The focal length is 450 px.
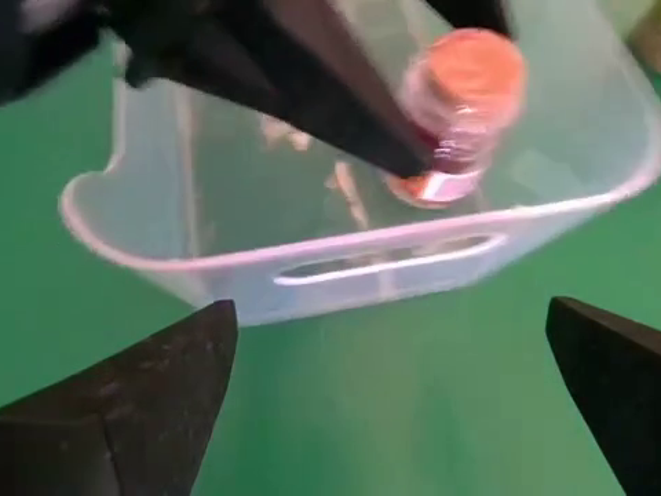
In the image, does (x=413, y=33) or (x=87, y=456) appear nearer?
(x=87, y=456)

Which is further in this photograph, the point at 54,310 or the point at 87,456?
the point at 54,310

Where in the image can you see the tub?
(320,255)

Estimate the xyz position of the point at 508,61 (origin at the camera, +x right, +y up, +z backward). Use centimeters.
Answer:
(5.7, 6.0, -14.1)

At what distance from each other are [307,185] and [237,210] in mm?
32

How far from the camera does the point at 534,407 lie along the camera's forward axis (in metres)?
0.16

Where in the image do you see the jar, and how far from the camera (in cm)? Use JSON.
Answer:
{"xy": [463, 97], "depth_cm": 13.5}

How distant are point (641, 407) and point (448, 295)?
0.10m

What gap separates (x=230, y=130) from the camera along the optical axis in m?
0.20

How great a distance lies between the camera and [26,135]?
0.645 feet

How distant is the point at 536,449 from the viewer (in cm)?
15.7

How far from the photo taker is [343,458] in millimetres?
153

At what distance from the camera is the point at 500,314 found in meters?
0.18

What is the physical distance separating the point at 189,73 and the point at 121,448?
0.09 meters

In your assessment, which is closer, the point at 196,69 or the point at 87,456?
the point at 87,456

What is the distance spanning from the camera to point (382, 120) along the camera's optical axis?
4.66 inches

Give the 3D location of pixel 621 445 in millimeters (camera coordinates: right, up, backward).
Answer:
(54, -36, -80)

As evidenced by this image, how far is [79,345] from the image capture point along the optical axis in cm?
16.3

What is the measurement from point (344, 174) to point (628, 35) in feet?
0.59
